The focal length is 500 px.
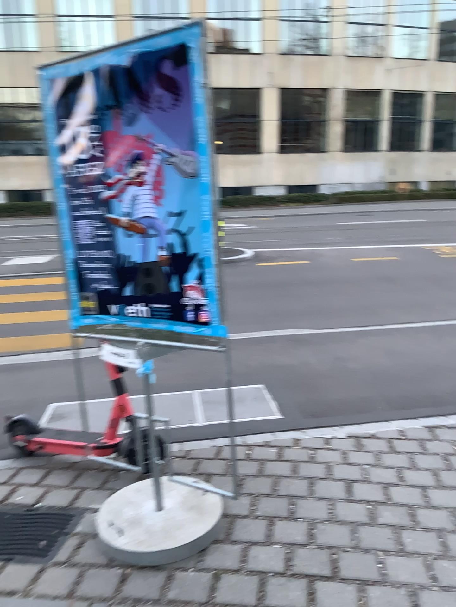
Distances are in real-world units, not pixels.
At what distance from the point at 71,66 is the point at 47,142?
369 millimetres

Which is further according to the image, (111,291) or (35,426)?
(35,426)

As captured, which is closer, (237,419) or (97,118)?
(97,118)

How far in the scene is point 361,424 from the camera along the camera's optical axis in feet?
11.7

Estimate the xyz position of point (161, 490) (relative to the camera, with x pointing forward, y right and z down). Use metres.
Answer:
(2.70, -0.35, 1.04)

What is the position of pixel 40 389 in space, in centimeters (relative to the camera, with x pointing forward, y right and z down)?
(414, -153, 76)

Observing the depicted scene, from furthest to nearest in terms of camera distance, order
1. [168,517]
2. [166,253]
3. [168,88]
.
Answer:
[168,517] > [166,253] > [168,88]

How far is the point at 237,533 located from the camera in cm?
239

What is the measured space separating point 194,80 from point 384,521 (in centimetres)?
218

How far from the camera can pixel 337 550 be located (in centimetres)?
226

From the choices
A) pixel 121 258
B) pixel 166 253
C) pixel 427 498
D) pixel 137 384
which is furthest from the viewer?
pixel 137 384

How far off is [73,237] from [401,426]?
251cm

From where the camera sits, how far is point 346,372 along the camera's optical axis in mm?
4543

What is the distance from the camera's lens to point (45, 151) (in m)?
2.44

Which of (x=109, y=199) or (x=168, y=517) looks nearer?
(x=109, y=199)

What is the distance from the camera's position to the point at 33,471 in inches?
122

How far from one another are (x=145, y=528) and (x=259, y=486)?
71 cm

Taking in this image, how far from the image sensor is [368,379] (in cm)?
436

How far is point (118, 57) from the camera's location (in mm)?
2090

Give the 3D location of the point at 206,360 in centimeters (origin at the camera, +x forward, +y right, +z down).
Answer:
(463, -19, 59)

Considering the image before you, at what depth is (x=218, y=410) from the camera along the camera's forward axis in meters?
3.90

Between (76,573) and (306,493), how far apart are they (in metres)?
1.21

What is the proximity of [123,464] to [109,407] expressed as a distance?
3.30ft
